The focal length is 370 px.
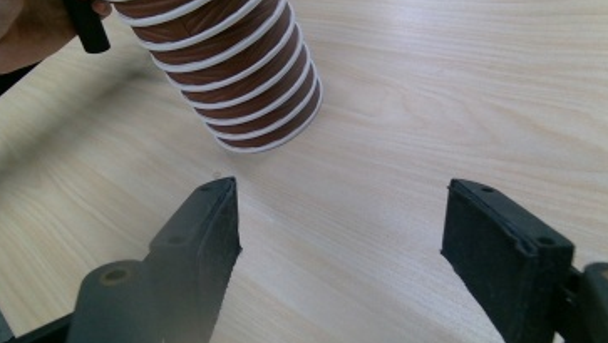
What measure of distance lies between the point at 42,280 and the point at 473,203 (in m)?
0.277

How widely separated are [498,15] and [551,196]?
14.4 centimetres

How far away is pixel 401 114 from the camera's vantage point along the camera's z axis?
224 millimetres

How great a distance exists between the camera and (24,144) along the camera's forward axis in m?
0.368

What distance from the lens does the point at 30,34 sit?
301 millimetres

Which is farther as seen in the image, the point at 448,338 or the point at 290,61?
the point at 290,61

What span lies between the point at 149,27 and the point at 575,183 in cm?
21.5

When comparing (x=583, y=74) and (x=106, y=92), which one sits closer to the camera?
(x=583, y=74)

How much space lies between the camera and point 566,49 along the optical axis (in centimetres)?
21.1

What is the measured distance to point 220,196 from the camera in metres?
0.092

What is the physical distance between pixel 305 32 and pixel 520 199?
0.220 m

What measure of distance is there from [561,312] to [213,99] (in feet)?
0.623

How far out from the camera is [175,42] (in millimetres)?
182

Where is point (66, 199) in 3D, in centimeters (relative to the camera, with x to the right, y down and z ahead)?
(-18.9, 2.3, 29.0)

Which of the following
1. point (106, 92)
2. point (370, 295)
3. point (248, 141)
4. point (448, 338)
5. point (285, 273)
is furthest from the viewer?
point (106, 92)

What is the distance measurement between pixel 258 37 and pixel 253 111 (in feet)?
0.147

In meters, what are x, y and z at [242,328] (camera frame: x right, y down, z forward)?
(-0.031, 0.078, 0.178)

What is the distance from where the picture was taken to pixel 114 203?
10.49 inches

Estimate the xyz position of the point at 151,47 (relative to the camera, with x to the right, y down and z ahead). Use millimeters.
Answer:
(-79, -64, 192)

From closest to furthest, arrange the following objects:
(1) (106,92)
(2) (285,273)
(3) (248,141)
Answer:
(2) (285,273) < (3) (248,141) < (1) (106,92)

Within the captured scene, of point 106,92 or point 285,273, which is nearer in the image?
point 285,273

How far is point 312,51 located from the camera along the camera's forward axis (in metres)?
0.294

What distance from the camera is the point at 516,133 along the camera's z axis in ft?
0.625
